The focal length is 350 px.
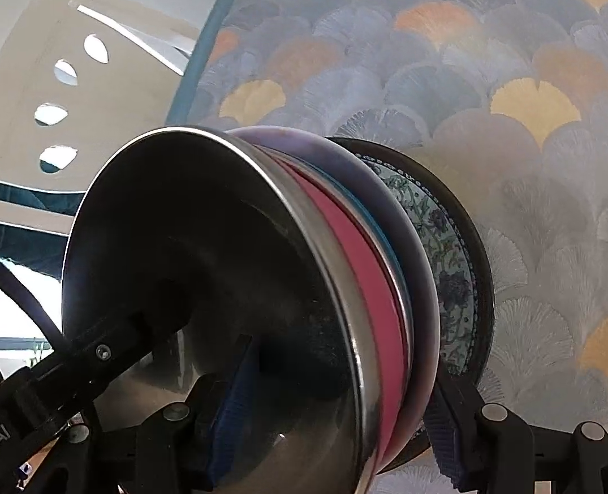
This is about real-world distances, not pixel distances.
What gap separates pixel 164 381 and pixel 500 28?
273mm

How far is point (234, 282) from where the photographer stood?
4.99 inches

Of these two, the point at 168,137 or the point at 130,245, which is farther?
the point at 130,245

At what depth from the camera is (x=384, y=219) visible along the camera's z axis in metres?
0.093

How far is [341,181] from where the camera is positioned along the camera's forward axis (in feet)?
0.327

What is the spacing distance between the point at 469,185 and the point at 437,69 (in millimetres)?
79

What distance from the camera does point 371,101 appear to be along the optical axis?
0.646ft

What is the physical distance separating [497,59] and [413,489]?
10.17 inches

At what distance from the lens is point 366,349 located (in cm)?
6.0

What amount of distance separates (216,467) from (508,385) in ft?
0.473

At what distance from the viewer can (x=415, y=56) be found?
0.623ft

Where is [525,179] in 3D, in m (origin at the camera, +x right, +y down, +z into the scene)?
(0.115, -0.036, 0.153)

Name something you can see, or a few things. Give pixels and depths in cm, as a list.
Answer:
- steel bowl (212, 308): 12.9 cm

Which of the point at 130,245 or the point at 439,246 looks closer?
the point at 130,245

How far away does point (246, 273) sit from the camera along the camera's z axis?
0.409 feet

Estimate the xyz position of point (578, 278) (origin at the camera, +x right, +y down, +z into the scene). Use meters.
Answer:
(0.136, 0.015, 0.134)

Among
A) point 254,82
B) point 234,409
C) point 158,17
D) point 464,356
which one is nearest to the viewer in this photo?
point 234,409

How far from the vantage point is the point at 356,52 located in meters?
0.208
